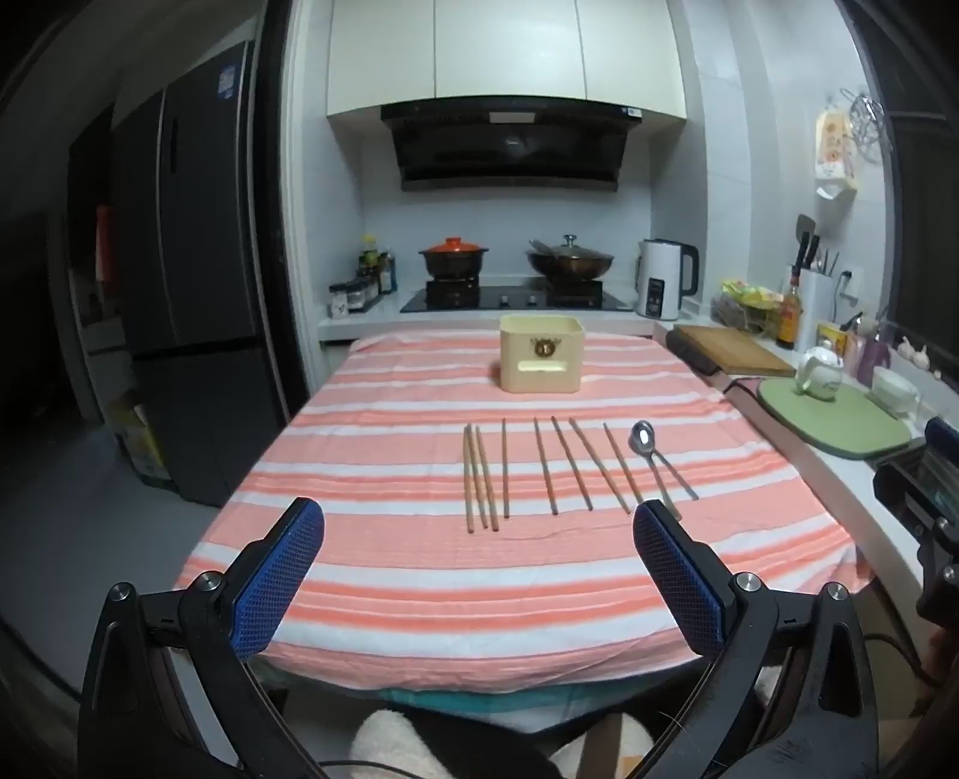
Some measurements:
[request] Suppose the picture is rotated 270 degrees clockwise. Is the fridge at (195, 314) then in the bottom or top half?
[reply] bottom
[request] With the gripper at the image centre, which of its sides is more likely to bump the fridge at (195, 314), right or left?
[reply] left
